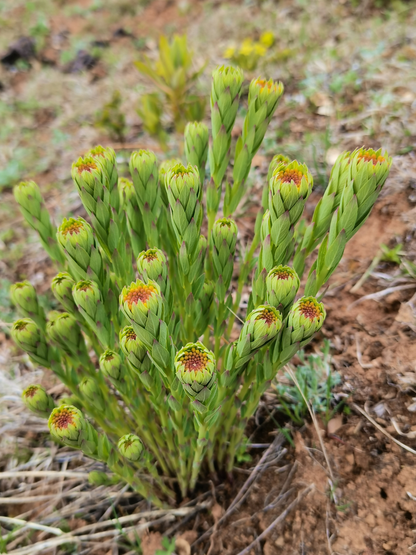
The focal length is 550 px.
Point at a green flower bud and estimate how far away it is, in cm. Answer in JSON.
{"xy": [186, 204], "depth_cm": 24.9}
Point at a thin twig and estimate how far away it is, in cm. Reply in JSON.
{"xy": [314, 420], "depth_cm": 32.1}
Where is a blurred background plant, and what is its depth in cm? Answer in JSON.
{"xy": [170, 86], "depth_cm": 57.3}
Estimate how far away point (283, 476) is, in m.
0.327
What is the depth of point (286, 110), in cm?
60.3
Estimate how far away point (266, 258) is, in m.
0.259
